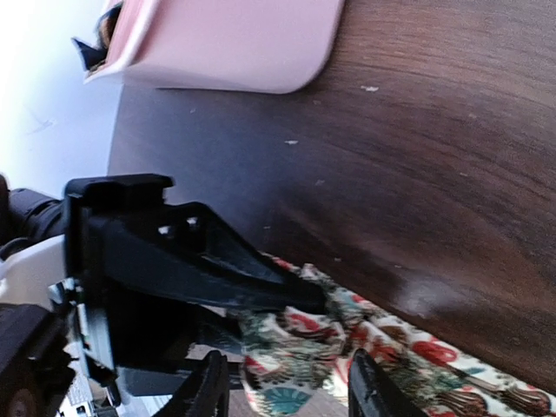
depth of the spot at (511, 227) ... 3 inches
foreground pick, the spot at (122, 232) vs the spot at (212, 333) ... the spot at (122, 232)
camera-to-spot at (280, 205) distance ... 6 inches
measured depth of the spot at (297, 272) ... 5 inches
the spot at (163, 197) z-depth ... 6 inches
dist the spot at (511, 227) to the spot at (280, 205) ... 4 inches
